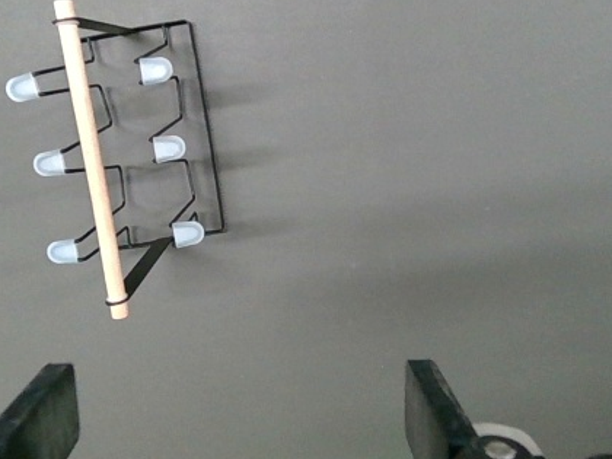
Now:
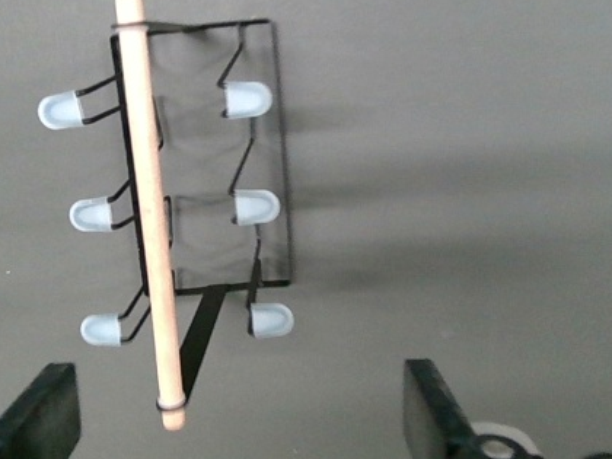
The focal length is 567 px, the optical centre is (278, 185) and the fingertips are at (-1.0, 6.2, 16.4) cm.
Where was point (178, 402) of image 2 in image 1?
[122, 299]
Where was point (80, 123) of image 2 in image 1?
[37, 95]
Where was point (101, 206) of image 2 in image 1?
[56, 156]
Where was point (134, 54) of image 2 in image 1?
[70, 41]
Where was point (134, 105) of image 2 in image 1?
[71, 76]
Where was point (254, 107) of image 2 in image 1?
[161, 75]
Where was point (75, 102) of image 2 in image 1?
[32, 81]
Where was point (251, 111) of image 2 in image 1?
[158, 78]
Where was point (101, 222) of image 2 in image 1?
[57, 168]
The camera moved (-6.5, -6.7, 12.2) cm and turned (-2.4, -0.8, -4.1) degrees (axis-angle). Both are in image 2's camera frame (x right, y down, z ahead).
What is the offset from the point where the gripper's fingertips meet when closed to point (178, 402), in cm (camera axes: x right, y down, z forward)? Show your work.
Same point in image 1: (122, 299)
Lens distortion: small
With the camera's turn undone = (122, 299) rotated by (2.4, 0.8, 4.1) degrees = (125, 263)
Parallax in y = 263 − 402 = -139 px
Pixels from centre = 263 − 185 = 78 px
Depth = (focal length × move down − pixels from centre × move ahead) / parallax = (567 × (-6.7) − 78 × 12.2) / (-139) = (-3798.9 − 951.6) / (-139) = -4750.5 / (-139) = 34.2 cm
Right of the camera = (x − centre x) × depth / focal length = (178 − 278) × 34.2 / 567 = -6.0 cm
Down from the camera = (y − centre y) × depth / focal length = (402 − 185) × 34.2 / 567 = 13.1 cm
Offset = (right, down, depth) − fingertips = (-6.0, 13.1, 34.2) − (-1.0, 6.2, 16.4) = (-5.0, 6.9, 17.8) cm
Between the fingers? no
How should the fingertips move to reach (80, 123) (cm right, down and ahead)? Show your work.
Same point in image 1: (37, 95)
Lens distortion: small
With the camera's turn undone = (37, 95) rotated by (2.4, 0.8, 4.1) degrees = (52, 54)
Parallax in y = 54 − 123 = -69 px
Pixels from centre = 54 − 185 = -131 px
Depth = (focal length × move down − pixels from centre × move ahead) / parallax = (567 × (-6.7) − (-131) × 12.2) / (-69) = (-3798.9 − (-1598.2)) / (-69) = -2200.7 / (-69) = 31.9 cm
Right of the camera = (x − centre x) × depth / focal length = (80 − 278) × 31.9 / 567 = -11.1 cm
Down from the camera = (y − centre y) × depth / focal length = (123 − 185) × 31.9 / 567 = -3.5 cm
Offset = (right, down, depth) − fingertips = (-11.1, -3.5, 31.9) − (-1.0, 6.2, 16.4) = (-10.1, -9.7, 15.5) cm
Between the fingers? no
